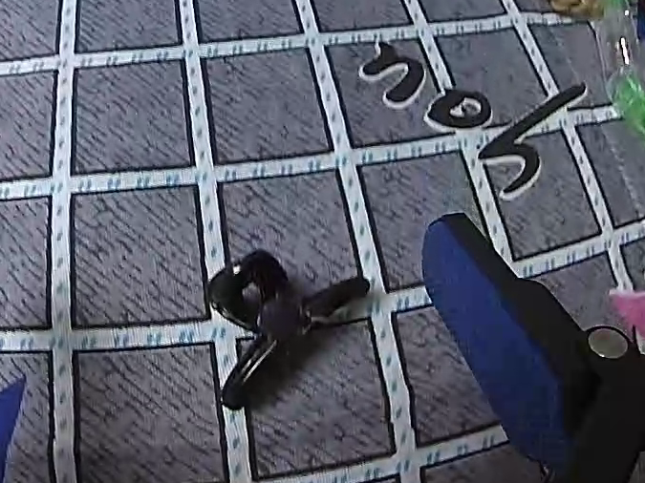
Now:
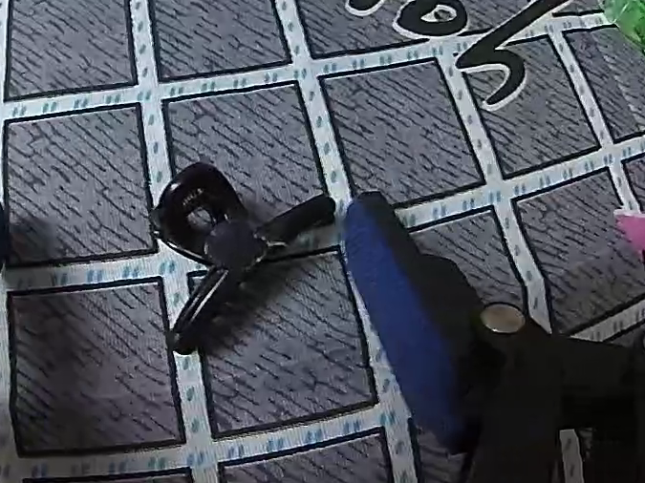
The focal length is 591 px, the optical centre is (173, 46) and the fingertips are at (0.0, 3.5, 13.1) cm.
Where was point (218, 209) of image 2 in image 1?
[269, 287]
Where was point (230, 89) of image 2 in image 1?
[278, 174]
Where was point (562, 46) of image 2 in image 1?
[574, 139]
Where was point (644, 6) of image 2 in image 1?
out of view
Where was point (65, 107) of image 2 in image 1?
[128, 184]
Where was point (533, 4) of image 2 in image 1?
[550, 99]
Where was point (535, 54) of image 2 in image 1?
[549, 147]
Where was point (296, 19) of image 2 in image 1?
[338, 110]
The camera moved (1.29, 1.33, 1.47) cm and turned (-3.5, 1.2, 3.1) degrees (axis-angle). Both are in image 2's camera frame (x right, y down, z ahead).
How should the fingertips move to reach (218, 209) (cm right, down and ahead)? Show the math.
Same point in image 1: (269, 287)
Lens distortion: too large to triangulate
Estimated depth ≈ 10.8 cm
Right of the camera = (x − centre x) × depth ÷ focal length = (218 − 173) × 10.8 ÷ 591 = 0.8 cm
Down from the camera = (y − centre y) × depth ÷ focal length = (209 − 46) × 10.8 ÷ 591 = 3.0 cm
From the fingertips = (right, down, depth) − fingertips = (0.8, 3.0, 10.8) − (0.0, 3.5, 13.1) = (0.8, -0.5, -2.3) cm
Is that point where the fingertips would close? yes
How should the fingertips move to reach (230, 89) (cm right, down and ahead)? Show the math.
Same point in image 1: (278, 174)
Lens distortion: too large to triangulate
Estimated depth ≈ 14.4 cm
Right of the camera = (x − centre x) × depth ÷ focal length = (230 − 173) × 14.4 ÷ 591 = 1.4 cm
Down from the camera = (y − centre y) × depth ÷ focal length = (89 − 46) × 14.4 ÷ 591 = 1.0 cm
From the fingertips = (right, down, depth) − fingertips = (1.4, 1.0, 14.4) − (0.0, 3.5, 13.1) = (1.4, -2.5, 1.3) cm
Is that point where the fingertips would close? no
